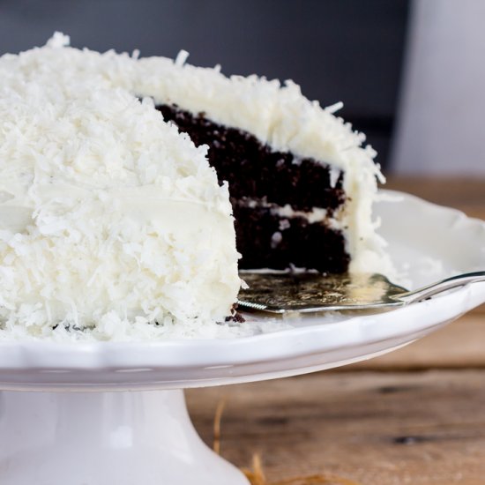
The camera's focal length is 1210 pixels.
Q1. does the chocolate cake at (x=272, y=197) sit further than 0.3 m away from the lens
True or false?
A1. true

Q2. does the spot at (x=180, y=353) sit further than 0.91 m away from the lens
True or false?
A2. false

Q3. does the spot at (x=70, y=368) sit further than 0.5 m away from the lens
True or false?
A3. false

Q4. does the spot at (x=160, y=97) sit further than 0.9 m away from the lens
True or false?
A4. false

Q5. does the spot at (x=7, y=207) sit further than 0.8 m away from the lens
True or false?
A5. false

